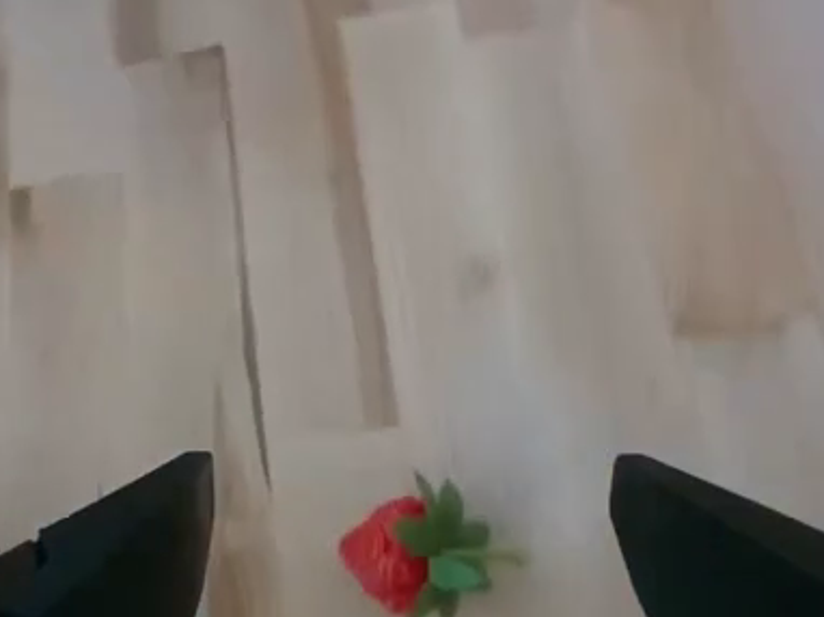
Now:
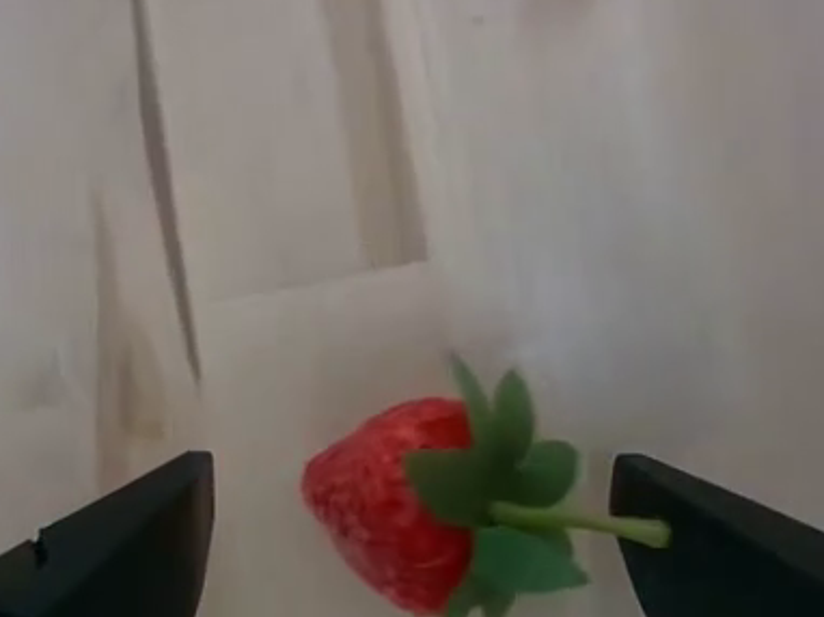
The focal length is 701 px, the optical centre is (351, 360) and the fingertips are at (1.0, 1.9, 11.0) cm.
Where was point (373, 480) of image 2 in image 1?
[375, 540]
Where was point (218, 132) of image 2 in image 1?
[288, 347]
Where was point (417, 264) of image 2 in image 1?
[393, 428]
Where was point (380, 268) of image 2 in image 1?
[373, 430]
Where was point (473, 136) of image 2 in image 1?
[438, 354]
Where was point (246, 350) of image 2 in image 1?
[302, 475]
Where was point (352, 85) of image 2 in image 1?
[367, 322]
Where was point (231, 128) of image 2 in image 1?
[295, 345]
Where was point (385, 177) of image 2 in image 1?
[384, 377]
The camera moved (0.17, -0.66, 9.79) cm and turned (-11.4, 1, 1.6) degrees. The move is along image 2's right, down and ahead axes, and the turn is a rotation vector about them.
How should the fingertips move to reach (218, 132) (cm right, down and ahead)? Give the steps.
Match in image 1: (288, 347)
Lens distortion: small
Without the rotation = (288, 347) rotated by (11.4, -1, -1.6) degrees = (272, 207)
Disparity in y = 207 - 132 = 75 px
Pixels from centre = 207 - 360 = -153 px
Depth = (focal length * move down - pixels from centre * move ahead) / disparity = (701 * (-0.66) - (-153) * 9.79) / 75 = (-462.66 - (-1497.87)) / 75 = 1035.21 / 75 = 13.8 cm
Right of the camera = (x - centre x) * depth / focal length = (218 - 351) * 13.8 / 701 = -2.6 cm
Down from the camera = (y - centre y) * depth / focal length = (132 - 360) * 13.8 / 701 = -4.5 cm
From the fingertips = (right, down, depth) - fingertips = (-2.6, -4.5, 13.8) - (1.0, 1.9, 11.0) = (-3.6, -6.4, 2.8) cm
Between the fingers? no
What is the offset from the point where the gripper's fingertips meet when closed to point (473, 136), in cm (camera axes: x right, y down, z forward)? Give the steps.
Match in image 1: (438, 354)
Lens distortion: small
Without the rotation = (438, 354) rotated by (11.4, -1, -1.6) degrees = (425, 210)
Disparity in y = 210 - 136 = 74 px
Pixels from centre = 210 - 360 = -150 px
Depth = (focal length * move down - pixels from centre * move ahead) / disparity = (701 * (-0.66) - (-150) * 9.79) / 74 = (-462.66 - (-1468.5)) / 74 = 1005.84 / 74 = 13.6 cm
Right of the camera = (x - centre x) * depth / focal length = (473 - 351) * 13.6 / 701 = 2.4 cm
Down from the camera = (y - centre y) * depth / focal length = (136 - 360) * 13.6 / 701 = -4.3 cm
From the fingertips = (right, down, depth) - fingertips = (2.4, -4.3, 13.6) - (1.0, 1.9, 11.0) = (1.4, -6.2, 2.6) cm
Between the fingers? no
